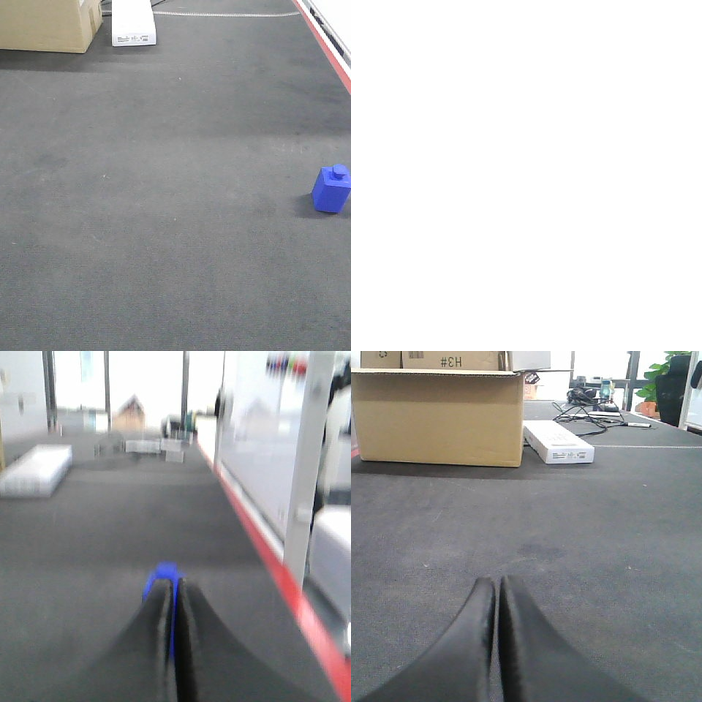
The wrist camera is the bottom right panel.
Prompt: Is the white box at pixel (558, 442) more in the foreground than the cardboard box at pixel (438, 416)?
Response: no

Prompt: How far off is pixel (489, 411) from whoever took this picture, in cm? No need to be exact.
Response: 93 cm

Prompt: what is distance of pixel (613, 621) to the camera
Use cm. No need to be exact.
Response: 40 cm

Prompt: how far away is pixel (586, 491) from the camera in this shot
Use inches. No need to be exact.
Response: 32 in

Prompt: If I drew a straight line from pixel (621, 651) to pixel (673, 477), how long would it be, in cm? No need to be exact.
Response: 68 cm

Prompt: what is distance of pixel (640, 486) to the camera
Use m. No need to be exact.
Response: 0.86 m

